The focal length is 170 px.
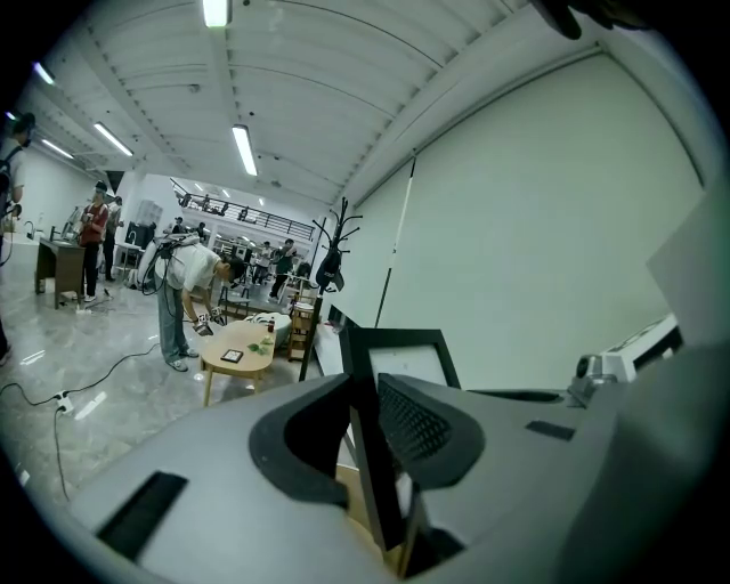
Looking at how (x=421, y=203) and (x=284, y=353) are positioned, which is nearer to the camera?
(x=421, y=203)

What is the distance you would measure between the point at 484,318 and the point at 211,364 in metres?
1.46

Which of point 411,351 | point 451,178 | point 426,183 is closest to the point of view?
point 411,351

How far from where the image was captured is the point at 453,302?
2.643 feet

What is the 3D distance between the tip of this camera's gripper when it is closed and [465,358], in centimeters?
74.8

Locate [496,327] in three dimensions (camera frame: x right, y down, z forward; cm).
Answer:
(52.8, 14.6, 58.3)

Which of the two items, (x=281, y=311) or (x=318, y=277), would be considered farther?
(x=281, y=311)

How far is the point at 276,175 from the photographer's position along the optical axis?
2730 mm

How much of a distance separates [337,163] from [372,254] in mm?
1672

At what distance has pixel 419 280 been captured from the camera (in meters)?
1.08

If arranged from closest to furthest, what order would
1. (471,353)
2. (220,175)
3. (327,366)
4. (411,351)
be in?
(411,351) → (471,353) → (327,366) → (220,175)

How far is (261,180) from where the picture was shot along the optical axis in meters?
2.99

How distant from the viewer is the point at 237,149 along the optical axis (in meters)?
1.96

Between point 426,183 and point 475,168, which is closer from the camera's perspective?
point 475,168

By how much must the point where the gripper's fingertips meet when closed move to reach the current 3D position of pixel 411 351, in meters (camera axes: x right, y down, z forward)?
(0.030, -0.004, 0.023)

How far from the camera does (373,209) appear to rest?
7.027 ft

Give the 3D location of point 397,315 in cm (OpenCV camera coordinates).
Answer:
(23.2, 16.8, 119.2)

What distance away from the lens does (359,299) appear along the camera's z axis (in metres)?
1.84

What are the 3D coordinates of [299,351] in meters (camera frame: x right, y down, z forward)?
(-0.849, 0.789, 2.100)

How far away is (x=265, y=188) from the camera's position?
3.17 meters

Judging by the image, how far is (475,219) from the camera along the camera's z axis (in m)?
0.77

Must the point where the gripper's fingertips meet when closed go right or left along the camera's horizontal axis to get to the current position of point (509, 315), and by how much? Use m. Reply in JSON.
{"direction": "right", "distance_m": 0.550}

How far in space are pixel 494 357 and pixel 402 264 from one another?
894mm

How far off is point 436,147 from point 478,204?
873 mm

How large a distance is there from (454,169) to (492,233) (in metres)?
0.62

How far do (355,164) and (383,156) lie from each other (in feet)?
2.45

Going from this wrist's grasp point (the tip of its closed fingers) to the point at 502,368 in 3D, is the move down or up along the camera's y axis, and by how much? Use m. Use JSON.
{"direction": "down", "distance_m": 0.240}
